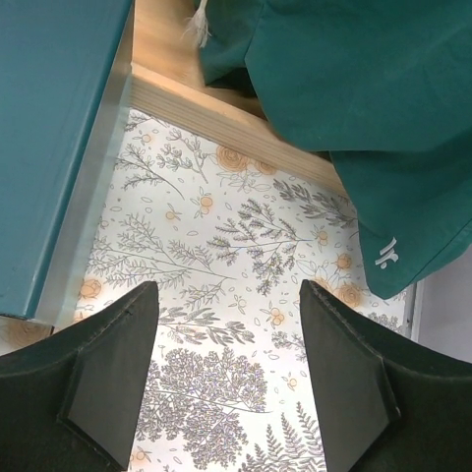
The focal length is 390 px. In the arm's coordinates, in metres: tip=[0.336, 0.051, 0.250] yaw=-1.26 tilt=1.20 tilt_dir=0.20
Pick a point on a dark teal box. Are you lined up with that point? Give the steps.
Dark teal box: at (23, 81)
Going straight down, the gripper lands at: (165, 333)
Error right in the picture ≈ -0.109 m
Error up in the picture ≈ 0.132 m
Picture right, in the arm's axes = (cos(yaw), sin(yaw)) = (cos(-1.26), sin(-1.26)) = (0.306, -0.952)
Picture up, in the arm's axes = (-sin(yaw), cos(yaw)) = (0.952, 0.306)
Move = error right · picture right + error up · picture up = -0.109 · (0.306, -0.952) + 0.132 · (0.952, 0.306) = (0.092, 0.144) m
New position = tip + move = (0.336, 0.051) + (0.092, 0.144) = (0.428, 0.195) m
Length of the move = √(0.092² + 0.144²) = 0.171 m
Lined up (within 0.02 m)? 0.171 ≥ 0.02, so no
